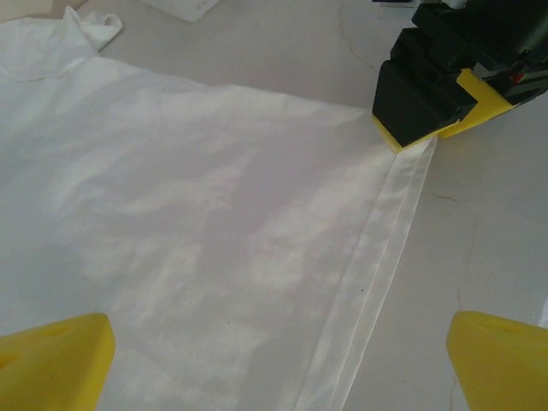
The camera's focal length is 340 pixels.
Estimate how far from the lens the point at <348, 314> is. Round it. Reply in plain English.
Looks like 24 centimetres.
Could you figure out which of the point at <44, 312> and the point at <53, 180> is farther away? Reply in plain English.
The point at <53, 180> is further.
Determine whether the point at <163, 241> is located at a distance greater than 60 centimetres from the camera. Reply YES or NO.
NO
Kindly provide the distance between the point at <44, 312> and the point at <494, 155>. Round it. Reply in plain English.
The distance is about 41 centimetres.
